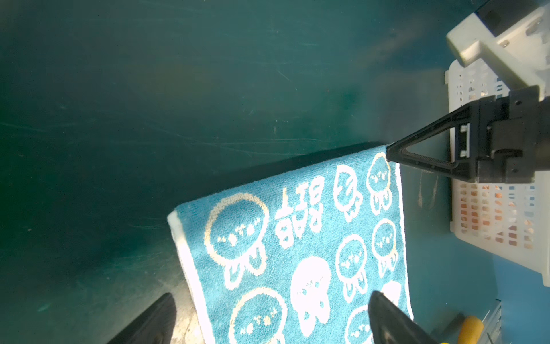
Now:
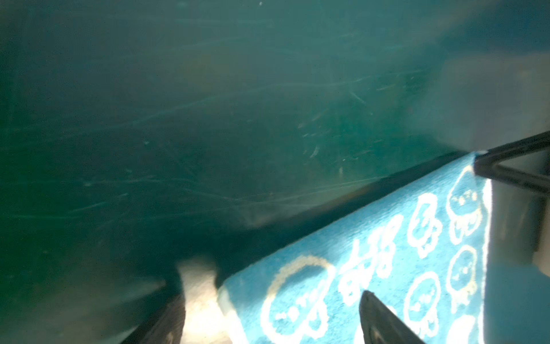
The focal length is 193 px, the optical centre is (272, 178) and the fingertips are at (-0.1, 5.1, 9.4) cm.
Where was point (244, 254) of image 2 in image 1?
[195, 192]
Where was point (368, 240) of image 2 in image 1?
[295, 191]
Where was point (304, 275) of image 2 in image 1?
[240, 207]
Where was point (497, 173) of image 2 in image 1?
[403, 157]
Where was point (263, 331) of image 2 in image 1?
[206, 249]
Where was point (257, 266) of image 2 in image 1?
[203, 198]
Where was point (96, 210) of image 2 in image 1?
[70, 129]
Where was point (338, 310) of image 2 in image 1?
[275, 251]
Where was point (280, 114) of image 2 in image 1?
[221, 78]
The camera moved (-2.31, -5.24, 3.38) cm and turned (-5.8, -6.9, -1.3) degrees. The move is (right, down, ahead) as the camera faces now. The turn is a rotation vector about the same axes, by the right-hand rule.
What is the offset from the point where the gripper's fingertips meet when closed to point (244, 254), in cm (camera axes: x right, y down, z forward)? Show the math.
Match in image 1: (195, 192)
Lens distortion: small
With the camera's turn undone = (195, 192) rotated by (5.8, 6.9, 1.3) degrees = (221, 171)
Disparity in y = 171 - 254 = -83 px
Pixels from centre = 171 - 178 = -7 px
Depth = (focal length · move down - pixels from centre · move ahead) / disparity = (193 · (-5.24) - (-7) · 3.38) / (-83) = (-1011.32 - (-23.66)) / (-83) = -987.66 / (-83) = 11.9 cm
Right of the camera ≈ -1.7 cm
Down from the camera ≈ 4.4 cm
From the fingertips = (right, down, depth) - fingertips = (-1.7, 4.4, 11.9) - (-0.1, 5.1, 9.4) = (-1.6, -0.7, 2.5) cm
Would the fingertips close on that exact spot? no
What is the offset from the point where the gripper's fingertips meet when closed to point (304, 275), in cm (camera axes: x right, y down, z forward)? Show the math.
Match in image 1: (240, 207)
Lens distortion: small
With the camera's turn undone = (240, 207) rotated by (5.8, 6.9, 1.3) degrees = (263, 187)
Disparity in y = 187 - 275 = -88 px
Pixels from centre = 187 - 178 = 9 px
Depth = (focal length · move down - pixels from centre · move ahead) / disparity = (193 · (-5.24) - 9 · 3.38) / (-88) = (-1011.32 - 30.42) / (-88) = -1041.74 / (-88) = 11.8 cm
Right of the camera ≈ 1.9 cm
Down from the camera ≈ 5.5 cm
From the fingertips = (right, down, depth) - fingertips = (1.9, 5.5, 11.8) - (-0.1, 5.1, 9.4) = (2.0, 0.4, 2.4) cm
Would the fingertips close on that exact spot? no
